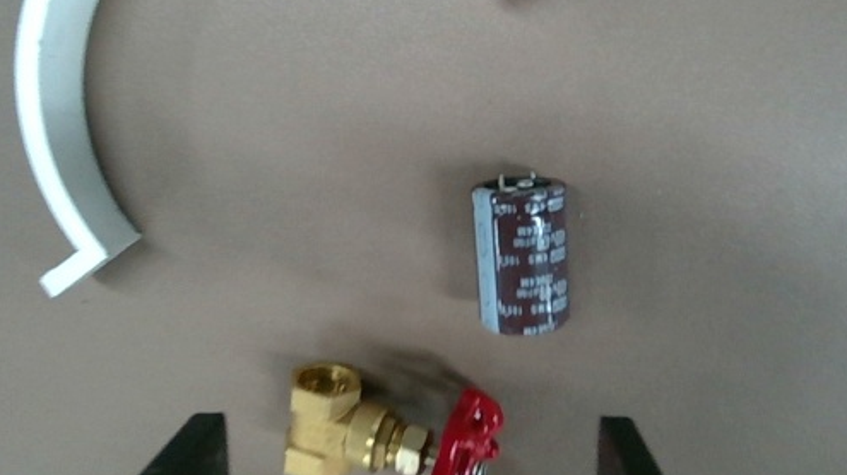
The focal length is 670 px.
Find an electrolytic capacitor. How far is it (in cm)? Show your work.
Position in the image: (524, 255)
Opposite edges: (476, 256), (566, 254)
Apparent size = √((566 - 476)² + (256 - 254)²) = 90 px
Actual size ≈ 2.8 cm
Distance = focal length × actual size / apparent size = 670 × 2.8 / 90 = 20.8 cm
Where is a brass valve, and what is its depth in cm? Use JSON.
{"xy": [389, 443], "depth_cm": 22.4}
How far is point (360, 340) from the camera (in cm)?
24.2
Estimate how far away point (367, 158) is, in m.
0.228
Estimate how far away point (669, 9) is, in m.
0.214
